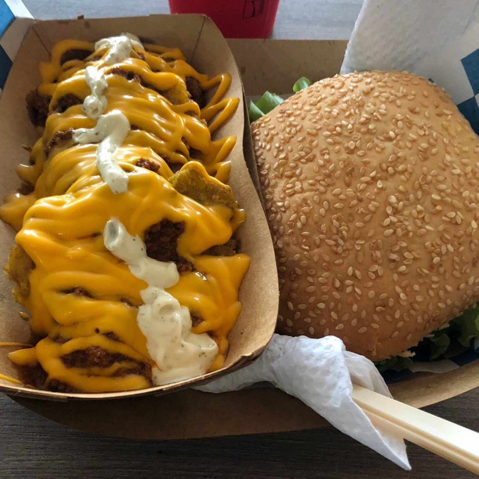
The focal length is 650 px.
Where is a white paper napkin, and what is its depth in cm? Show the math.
Position in the image: (320, 386)
Edge pixels: (261, 356), (403, 442)
Size in pixels = √((403 − 261)² + (442 − 356)²) = 166 px
Real size ≈ 8.0 cm
Depth = focal length × real size / size in pixels = 650 × 8.0 / 166 = 31.3 cm
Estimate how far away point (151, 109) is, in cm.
39.1
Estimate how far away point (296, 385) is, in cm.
31.6
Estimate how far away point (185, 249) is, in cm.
33.3
